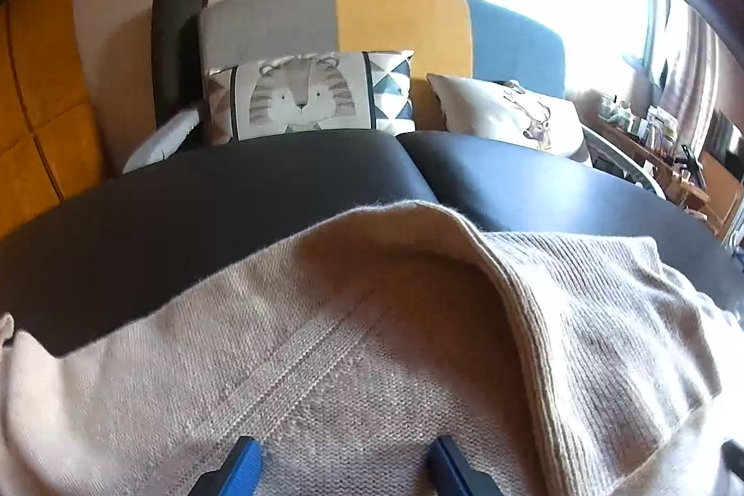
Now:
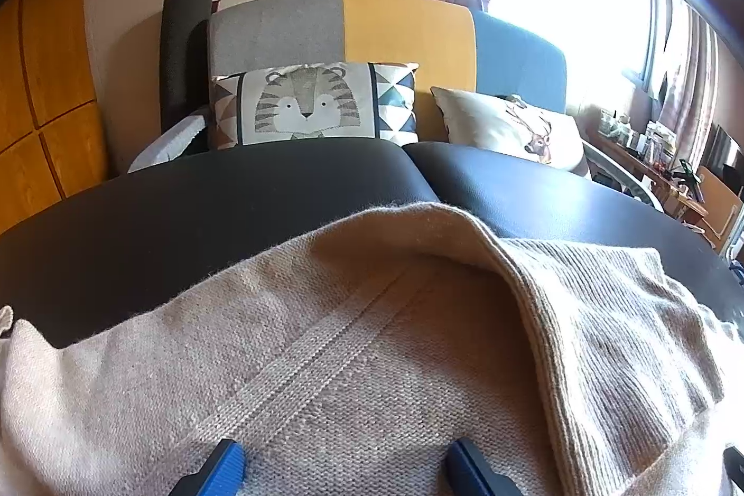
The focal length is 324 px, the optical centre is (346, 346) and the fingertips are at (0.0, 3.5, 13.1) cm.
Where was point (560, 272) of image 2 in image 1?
[552, 266]
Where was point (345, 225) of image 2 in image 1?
[331, 225]
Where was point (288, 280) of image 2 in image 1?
[276, 283]
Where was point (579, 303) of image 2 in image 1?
[571, 299]
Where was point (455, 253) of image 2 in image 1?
[442, 250]
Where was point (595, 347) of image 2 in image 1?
[587, 344]
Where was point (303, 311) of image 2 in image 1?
[290, 314]
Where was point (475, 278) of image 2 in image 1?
[463, 274]
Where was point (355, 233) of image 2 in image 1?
[341, 233]
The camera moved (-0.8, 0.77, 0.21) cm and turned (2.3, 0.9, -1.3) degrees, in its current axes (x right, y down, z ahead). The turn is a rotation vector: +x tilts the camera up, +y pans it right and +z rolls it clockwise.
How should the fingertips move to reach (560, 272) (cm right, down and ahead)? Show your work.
Match in image 1: (552, 266)
Lens distortion: too large to triangulate
Estimated depth ~ 14.6 cm
Right of the camera ~ 11.8 cm
Down from the camera ~ -4.0 cm
Offset = (right, down, depth) - fingertips = (11.8, -4.0, 14.6) - (0.0, 3.5, 13.1) = (11.8, -7.5, 1.5) cm
Would the fingertips close on that exact spot? no
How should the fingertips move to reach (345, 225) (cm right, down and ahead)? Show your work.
Match in image 1: (331, 225)
Lens distortion: too large to triangulate
Estimated depth ~ 14.6 cm
Right of the camera ~ 0.0 cm
Down from the camera ~ -5.7 cm
Offset = (right, down, depth) - fingertips = (0.0, -5.7, 14.6) - (0.0, 3.5, 13.1) = (0.0, -9.2, 1.5) cm
Would the fingertips close on that exact spot? no
